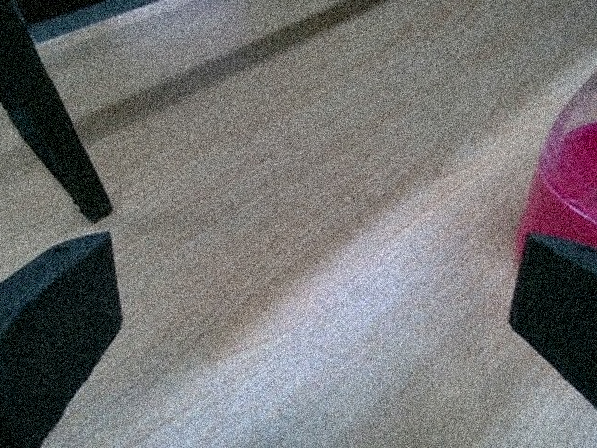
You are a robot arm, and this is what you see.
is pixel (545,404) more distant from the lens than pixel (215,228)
no
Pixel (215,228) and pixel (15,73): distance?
9.8 cm
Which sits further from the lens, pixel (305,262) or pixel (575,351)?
pixel (305,262)
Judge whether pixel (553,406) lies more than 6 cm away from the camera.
yes
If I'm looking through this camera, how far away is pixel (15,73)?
14.6 cm
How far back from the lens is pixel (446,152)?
20.6 cm
